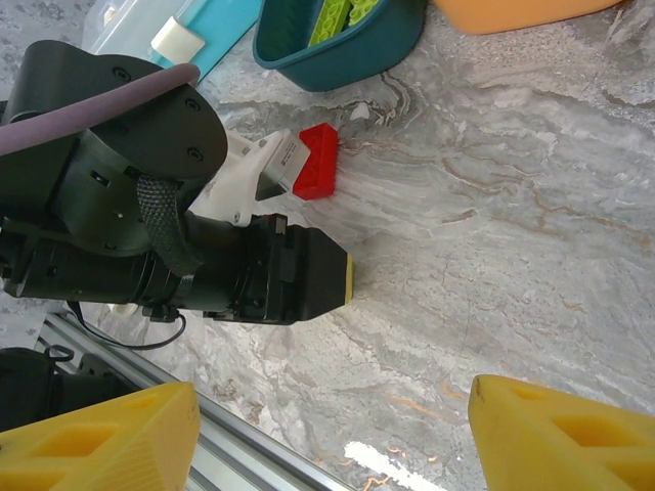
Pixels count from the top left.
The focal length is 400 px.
Query: How far in front of the end effector tip, along its axis, is the orange tub at (472,15)?
Result: 255 mm
Query: Given the wrist camera frame, should the end effector be moved up or down to point directly at the dark teal tub at (376,43)?
Result: Up
Query: How far is the dark teal tub at (376,43) in front of your fingers, counting only the direction they point?
Result: 289 mm
Query: Estimate the sideways and vertical offset of the orange tub at (472,15) from the gripper's line of sight.
Result: 102 mm right; 100 mm up
Query: gripper has to go right for the dark teal tub at (376,43)? Answer yes or no.
Result: Yes
